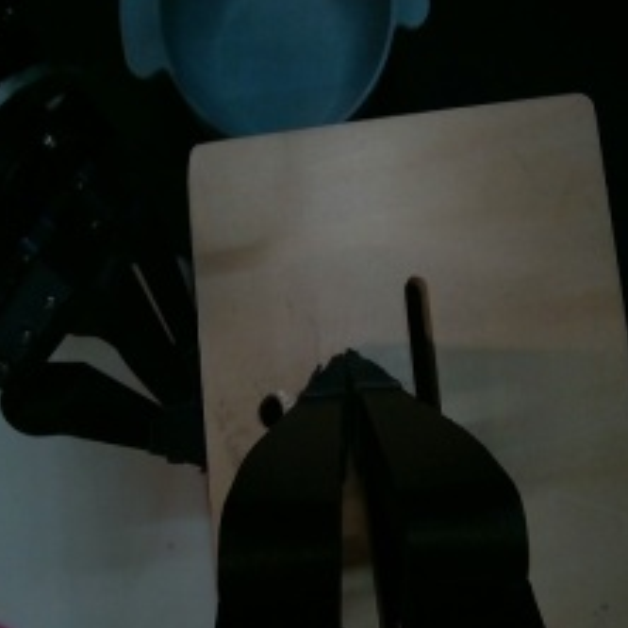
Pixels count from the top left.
camera to pixel 256,318 distance pls
Use centimetres. Tell me briefly.
Answer: It's 14 centimetres away.
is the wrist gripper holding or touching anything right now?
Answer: Its closed tips are over the light wooden board near a small dark hole, but I can't tell if it's gripping or touching anything.
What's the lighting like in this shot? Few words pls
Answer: very dim, dark scene
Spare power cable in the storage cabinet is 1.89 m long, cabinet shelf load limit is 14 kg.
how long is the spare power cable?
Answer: The spare power cable is 1.89 m long.
Pixel 287,555 and pixel 295,145: which is further from the camera? Tell me briefly.
Answer: Pixel 295,145 is further.
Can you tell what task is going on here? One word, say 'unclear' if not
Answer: Unclear
